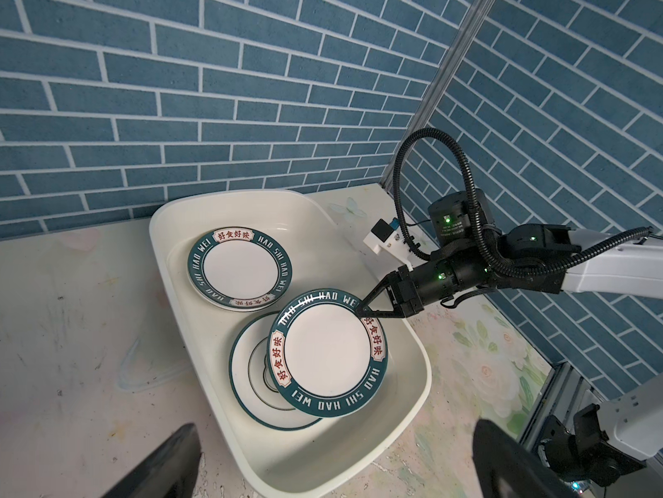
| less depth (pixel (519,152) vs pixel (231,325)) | Pixel (231,325) |
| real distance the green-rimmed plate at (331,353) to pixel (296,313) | 81mm |
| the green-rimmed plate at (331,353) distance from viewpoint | 422mm |
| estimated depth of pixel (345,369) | 413mm |
